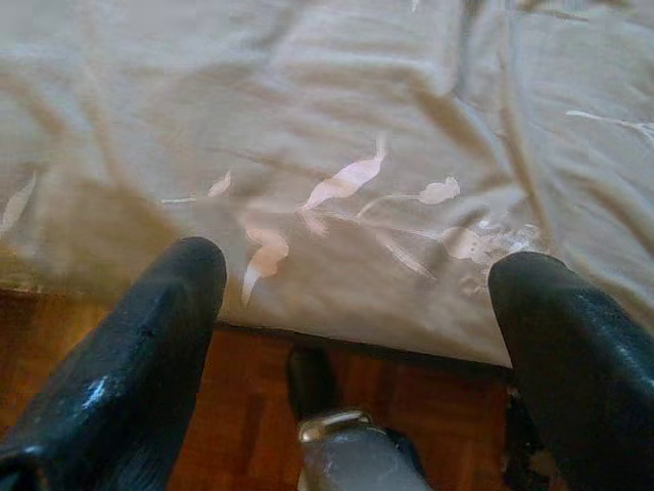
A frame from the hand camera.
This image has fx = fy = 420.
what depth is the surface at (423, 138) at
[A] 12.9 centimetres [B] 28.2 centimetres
[B]

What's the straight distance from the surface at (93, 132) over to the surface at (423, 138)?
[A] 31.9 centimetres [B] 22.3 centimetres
[B]

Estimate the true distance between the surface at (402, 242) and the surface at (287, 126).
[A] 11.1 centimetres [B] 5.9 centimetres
[A]

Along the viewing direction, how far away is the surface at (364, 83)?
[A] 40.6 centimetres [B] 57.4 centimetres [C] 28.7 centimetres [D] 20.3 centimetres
[C]

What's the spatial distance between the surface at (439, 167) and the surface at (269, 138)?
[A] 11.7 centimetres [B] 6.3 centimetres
[A]

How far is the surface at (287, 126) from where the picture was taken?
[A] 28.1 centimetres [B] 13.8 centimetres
[A]

